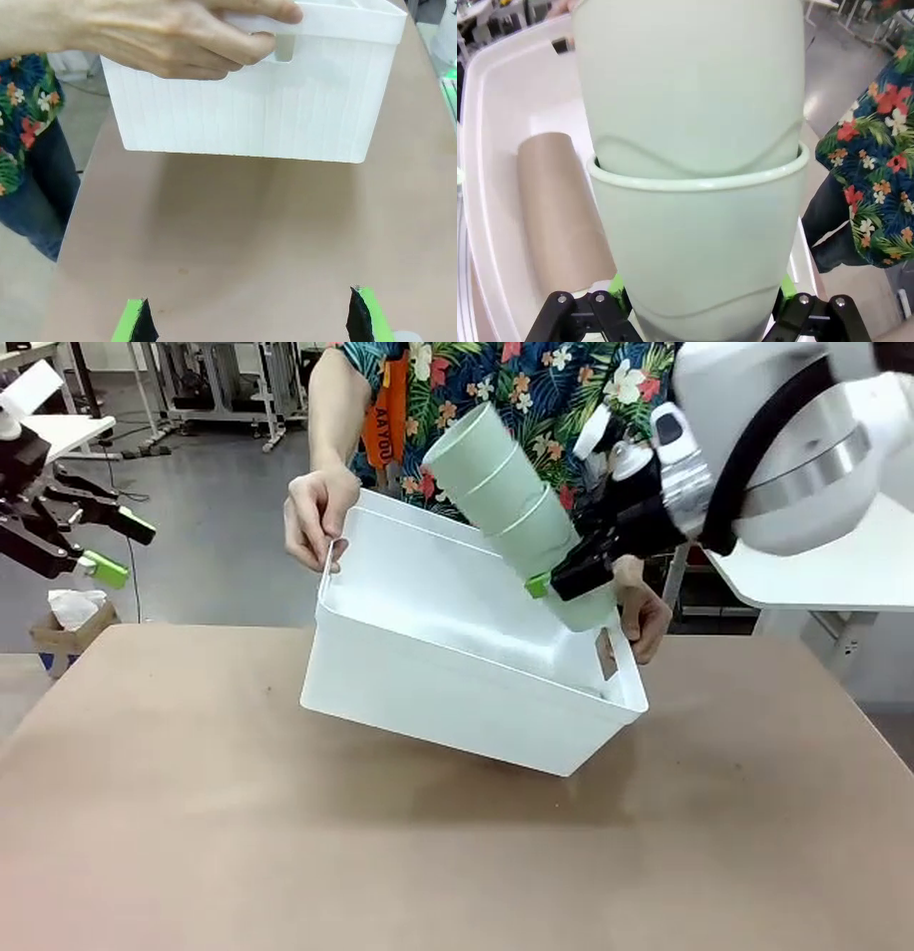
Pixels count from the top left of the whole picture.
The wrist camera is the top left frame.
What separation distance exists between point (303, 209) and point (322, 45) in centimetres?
25.1

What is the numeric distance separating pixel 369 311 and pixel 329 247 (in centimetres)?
34.7

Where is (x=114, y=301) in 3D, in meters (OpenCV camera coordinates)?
(-0.150, 0.170, 0.435)

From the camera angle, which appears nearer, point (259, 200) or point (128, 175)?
point (259, 200)

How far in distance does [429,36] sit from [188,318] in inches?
37.52

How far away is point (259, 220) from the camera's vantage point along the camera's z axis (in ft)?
1.56

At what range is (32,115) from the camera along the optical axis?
653 millimetres

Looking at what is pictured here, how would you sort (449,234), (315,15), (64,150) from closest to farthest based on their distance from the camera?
(315,15) < (449,234) < (64,150)

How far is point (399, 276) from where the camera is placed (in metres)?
0.41

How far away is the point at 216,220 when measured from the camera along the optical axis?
19.07 inches

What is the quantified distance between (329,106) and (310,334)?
259 millimetres

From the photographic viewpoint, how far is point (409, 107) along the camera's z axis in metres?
0.56

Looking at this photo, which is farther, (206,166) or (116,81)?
(206,166)

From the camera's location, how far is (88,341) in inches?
16.03

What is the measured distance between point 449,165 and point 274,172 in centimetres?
27.8

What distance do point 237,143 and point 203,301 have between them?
201mm

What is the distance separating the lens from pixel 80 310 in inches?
16.97

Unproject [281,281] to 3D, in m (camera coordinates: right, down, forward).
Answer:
(0.065, 0.136, 0.428)

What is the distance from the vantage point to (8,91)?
58.0cm

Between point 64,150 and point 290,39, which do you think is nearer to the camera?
point 290,39

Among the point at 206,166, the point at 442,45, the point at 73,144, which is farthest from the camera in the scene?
the point at 73,144

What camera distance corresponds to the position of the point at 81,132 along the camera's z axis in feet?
6.27

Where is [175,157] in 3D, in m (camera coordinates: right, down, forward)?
(-0.082, -0.020, 0.551)
